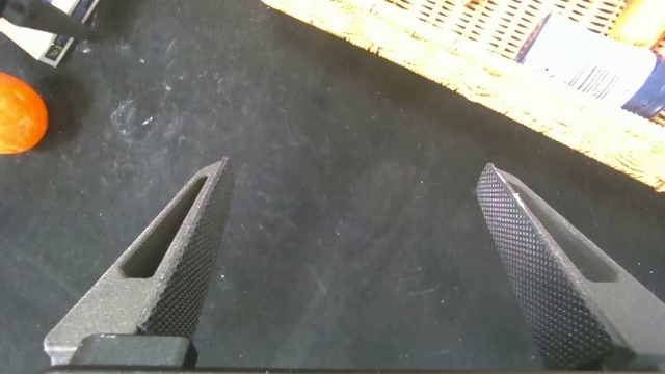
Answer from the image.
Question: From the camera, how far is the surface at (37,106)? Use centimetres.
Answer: 31 centimetres

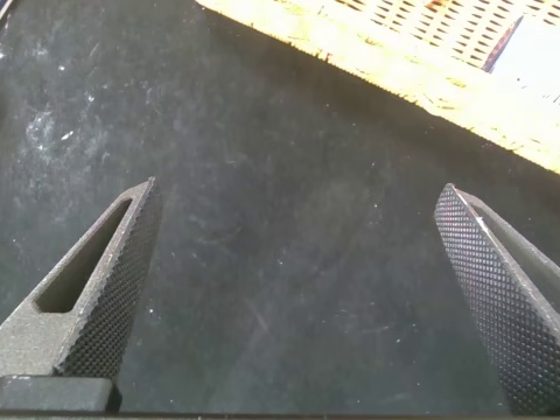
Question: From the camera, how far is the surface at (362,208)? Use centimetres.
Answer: 27 centimetres

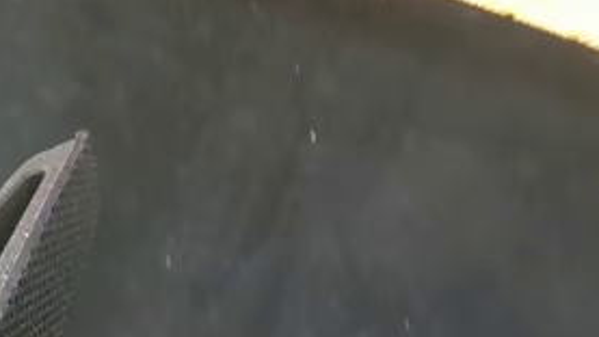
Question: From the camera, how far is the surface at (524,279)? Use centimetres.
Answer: 28 centimetres

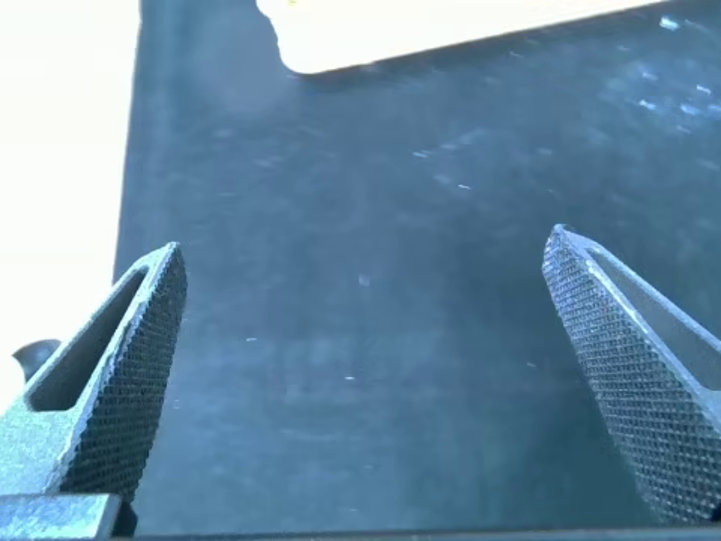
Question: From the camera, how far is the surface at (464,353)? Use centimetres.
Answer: 34 centimetres

